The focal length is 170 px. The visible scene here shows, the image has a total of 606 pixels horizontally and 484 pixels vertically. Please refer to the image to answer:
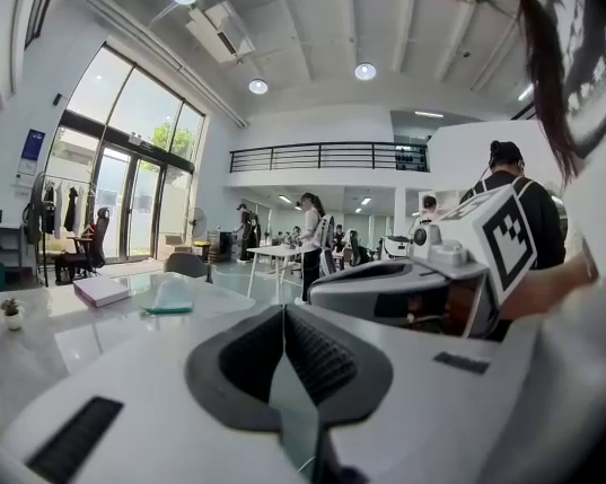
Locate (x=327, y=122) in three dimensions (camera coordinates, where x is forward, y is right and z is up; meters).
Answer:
(4.279, 0.816, 3.478)

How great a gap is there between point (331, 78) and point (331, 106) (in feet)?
3.094

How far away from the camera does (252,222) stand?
4.509 meters

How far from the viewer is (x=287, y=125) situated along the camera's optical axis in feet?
14.797

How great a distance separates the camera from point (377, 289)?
4.38 inches

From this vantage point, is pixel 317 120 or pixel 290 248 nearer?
pixel 290 248

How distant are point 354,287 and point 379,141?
529.9 cm

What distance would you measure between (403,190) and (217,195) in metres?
5.228

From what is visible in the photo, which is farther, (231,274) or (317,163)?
(317,163)

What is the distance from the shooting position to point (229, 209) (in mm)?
5162

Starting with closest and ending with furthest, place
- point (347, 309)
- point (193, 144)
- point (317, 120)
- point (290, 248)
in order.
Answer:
point (347, 309), point (290, 248), point (193, 144), point (317, 120)

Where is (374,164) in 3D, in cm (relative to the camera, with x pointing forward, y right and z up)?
(420.5, 197.8, 206.1)

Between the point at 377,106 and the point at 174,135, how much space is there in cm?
576.8

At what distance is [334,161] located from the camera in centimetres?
438.5

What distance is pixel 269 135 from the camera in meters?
4.652

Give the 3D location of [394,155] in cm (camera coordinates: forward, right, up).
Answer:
(409.2, 258.3, 231.2)

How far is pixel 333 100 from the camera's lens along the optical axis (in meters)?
4.118

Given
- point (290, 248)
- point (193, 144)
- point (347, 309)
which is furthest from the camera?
point (193, 144)

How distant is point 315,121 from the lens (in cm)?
434.2

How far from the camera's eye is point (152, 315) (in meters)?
0.423

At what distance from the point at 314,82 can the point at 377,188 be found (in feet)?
12.820

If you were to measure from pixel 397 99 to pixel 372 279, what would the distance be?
20.352ft

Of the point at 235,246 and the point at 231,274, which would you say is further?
the point at 235,246
